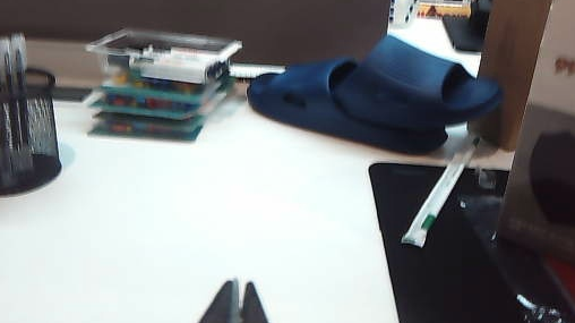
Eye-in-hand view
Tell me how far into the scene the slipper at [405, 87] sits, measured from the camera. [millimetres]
575
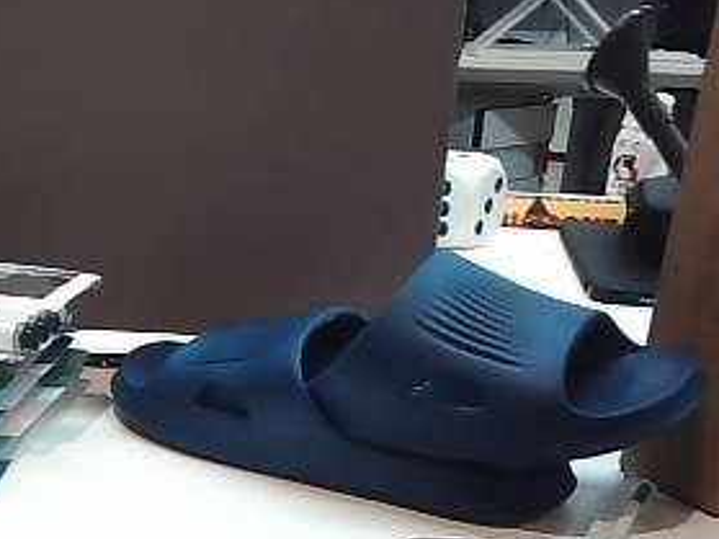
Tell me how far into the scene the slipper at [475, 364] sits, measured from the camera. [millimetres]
565
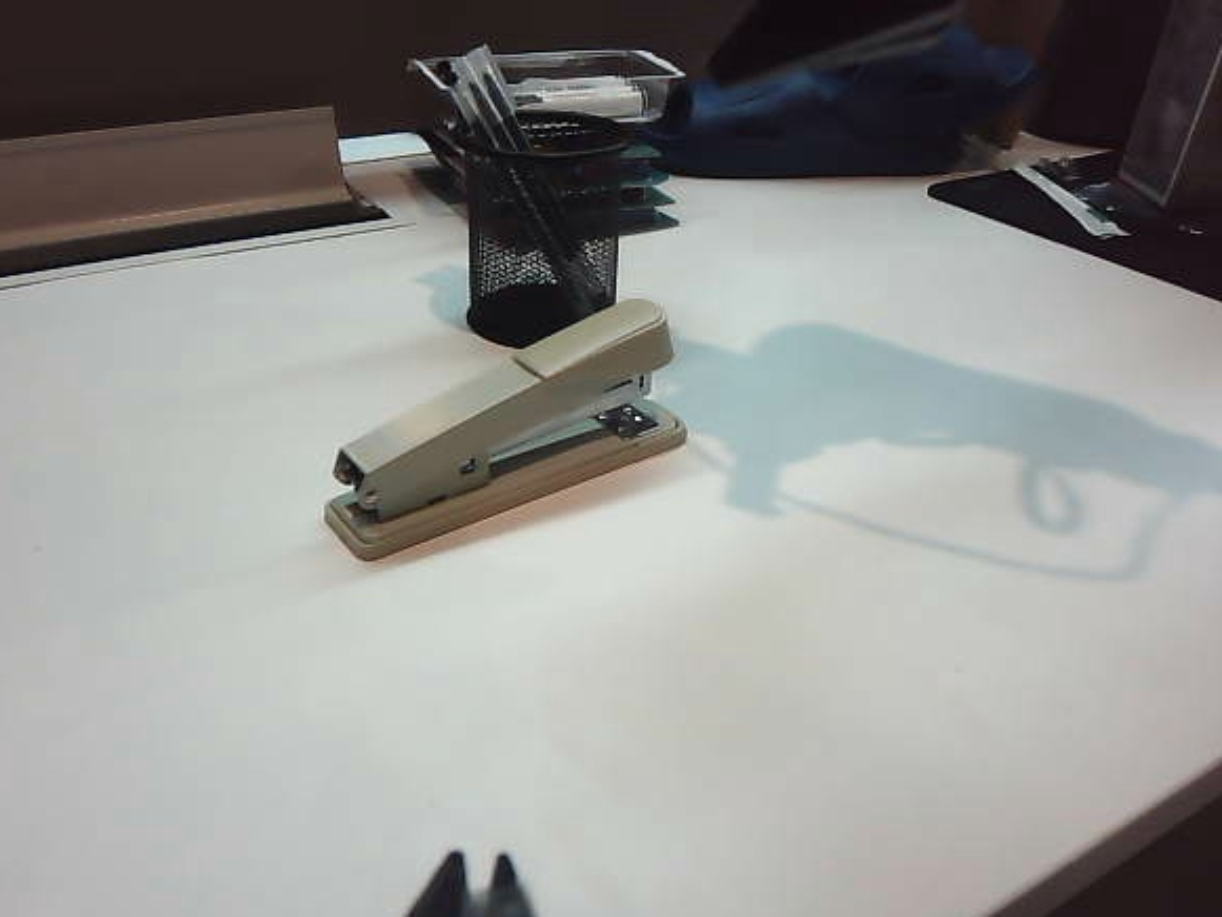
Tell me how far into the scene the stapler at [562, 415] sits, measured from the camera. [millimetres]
382
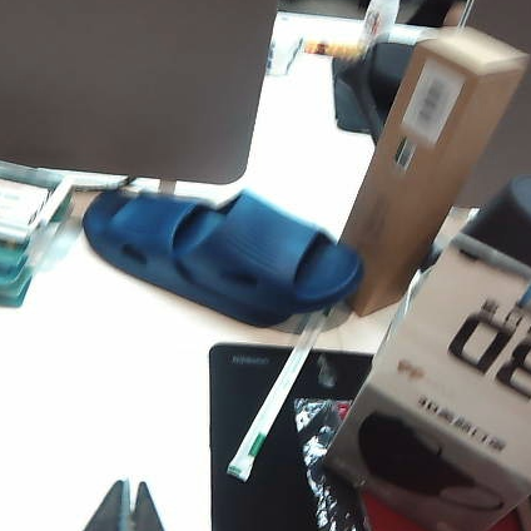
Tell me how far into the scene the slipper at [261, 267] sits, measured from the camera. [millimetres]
563
